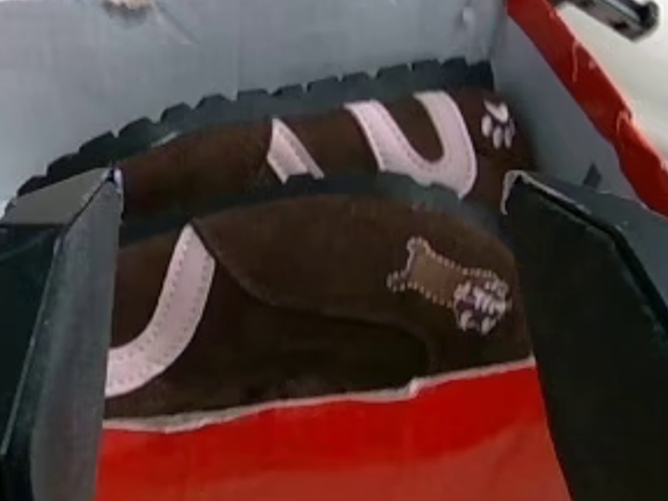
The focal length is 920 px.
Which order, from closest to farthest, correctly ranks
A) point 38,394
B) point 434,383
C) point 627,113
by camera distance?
point 38,394 → point 434,383 → point 627,113

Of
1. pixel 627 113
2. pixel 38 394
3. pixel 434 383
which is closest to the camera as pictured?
pixel 38 394

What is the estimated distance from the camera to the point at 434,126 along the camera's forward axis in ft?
0.883

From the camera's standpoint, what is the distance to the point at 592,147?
26.3 centimetres

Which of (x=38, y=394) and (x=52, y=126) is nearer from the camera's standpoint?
(x=38, y=394)

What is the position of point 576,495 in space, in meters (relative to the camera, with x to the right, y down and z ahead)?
(0.022, 0.022, 0.087)

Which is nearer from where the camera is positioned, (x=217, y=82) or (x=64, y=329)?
(x=64, y=329)

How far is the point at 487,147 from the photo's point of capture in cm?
27.5

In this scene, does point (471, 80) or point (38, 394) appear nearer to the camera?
point (38, 394)

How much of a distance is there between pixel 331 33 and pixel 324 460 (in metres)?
0.155

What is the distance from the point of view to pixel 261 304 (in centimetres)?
22.4

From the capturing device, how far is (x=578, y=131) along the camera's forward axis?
27.0cm

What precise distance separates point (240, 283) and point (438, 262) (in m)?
0.048

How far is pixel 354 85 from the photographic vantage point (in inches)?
11.36

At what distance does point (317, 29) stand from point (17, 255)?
0.227 metres

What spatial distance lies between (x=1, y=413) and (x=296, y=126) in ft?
0.663

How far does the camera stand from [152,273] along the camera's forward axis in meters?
0.222

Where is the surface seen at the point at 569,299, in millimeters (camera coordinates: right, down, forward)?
(22, 4, 89)

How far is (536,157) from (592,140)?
2.6 centimetres

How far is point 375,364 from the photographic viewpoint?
0.225 meters

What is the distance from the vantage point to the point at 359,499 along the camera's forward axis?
197mm

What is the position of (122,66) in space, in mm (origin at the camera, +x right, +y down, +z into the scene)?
(-66, -58, 278)
